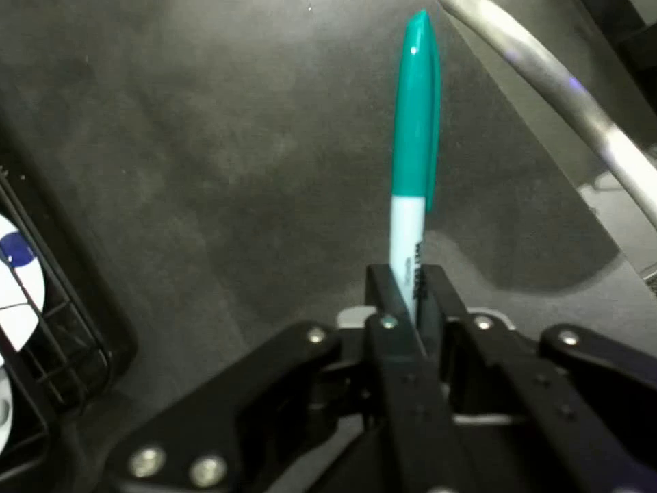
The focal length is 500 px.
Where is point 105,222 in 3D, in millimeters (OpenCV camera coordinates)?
(-173, -18, 387)

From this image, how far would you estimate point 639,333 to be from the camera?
0.31 metres

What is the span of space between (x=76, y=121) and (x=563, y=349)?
1.226ft

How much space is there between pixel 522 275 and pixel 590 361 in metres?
0.22

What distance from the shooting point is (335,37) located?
1.041 feet

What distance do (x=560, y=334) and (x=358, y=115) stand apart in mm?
230

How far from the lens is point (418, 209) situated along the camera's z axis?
0.533 feet

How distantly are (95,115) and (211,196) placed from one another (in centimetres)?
10.8

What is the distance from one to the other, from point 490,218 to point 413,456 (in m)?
0.26

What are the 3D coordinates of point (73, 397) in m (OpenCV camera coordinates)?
(-0.190, 0.113, 0.370)

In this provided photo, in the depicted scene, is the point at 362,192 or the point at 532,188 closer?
the point at 532,188

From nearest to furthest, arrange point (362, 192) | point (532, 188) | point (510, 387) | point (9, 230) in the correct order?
point (510, 387)
point (532, 188)
point (362, 192)
point (9, 230)

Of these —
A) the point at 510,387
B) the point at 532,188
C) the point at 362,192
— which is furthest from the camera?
the point at 362,192

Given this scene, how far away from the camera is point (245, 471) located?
0.09m

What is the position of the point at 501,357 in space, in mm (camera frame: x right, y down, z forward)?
(37, 24, 108)

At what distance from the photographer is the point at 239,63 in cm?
33.6

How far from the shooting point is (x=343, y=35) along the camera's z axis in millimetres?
316

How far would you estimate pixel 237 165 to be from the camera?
351 mm

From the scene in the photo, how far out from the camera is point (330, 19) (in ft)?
1.04

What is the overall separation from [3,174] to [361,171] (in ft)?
0.82

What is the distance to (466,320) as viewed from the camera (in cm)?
13.1

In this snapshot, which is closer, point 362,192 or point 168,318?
point 362,192

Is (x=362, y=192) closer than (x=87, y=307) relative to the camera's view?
Yes
